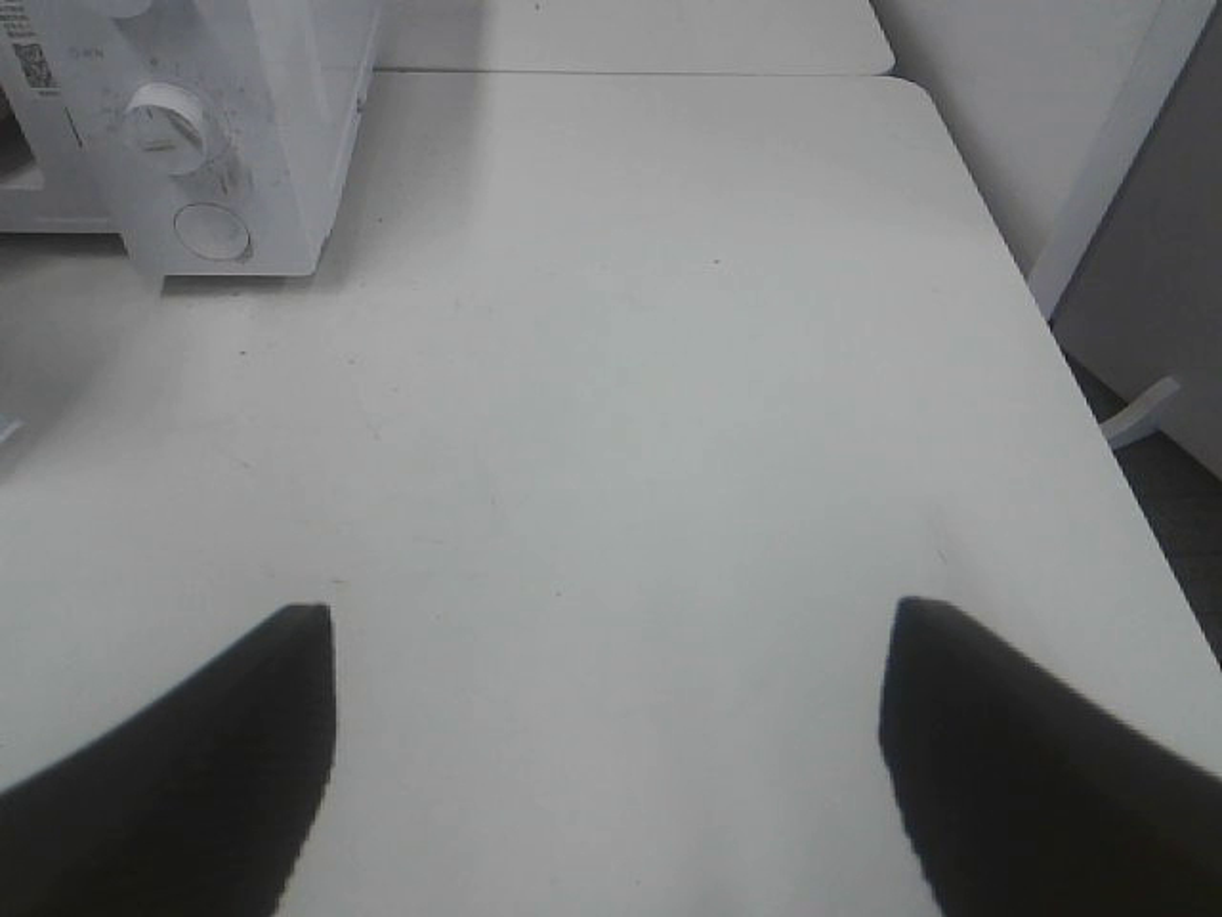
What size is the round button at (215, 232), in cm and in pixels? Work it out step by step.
Real span ~ 3.5 cm
Edge pixels: (176, 232), (247, 232)
Span in pixels = 247 - 176 = 71 px
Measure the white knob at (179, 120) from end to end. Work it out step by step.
Real span ~ 3.7 cm
Edge pixels: (137, 152), (203, 103)
Span in pixels = sqrt((203 - 137)**2 + (152 - 103)**2) = 82 px
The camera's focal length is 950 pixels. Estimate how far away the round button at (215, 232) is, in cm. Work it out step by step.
Distance from the camera = focal length * real span / span in pixels = 950 * 3.5 / 71 = 46.8 cm
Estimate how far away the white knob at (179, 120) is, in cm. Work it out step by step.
Distance from the camera = focal length * real span / span in pixels = 950 * 3.7 / 82 = 42.9 cm
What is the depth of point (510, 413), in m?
0.47
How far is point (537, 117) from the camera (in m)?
0.65
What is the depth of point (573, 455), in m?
0.46
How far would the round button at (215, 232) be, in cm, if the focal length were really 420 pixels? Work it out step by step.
Distance from the camera = focal length * real span / span in pixels = 420 * 3.5 / 71 = 20.7 cm
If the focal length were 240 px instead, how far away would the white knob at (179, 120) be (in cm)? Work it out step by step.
Distance from the camera = focal length * real span / span in pixels = 240 * 3.7 / 82 = 10.8 cm
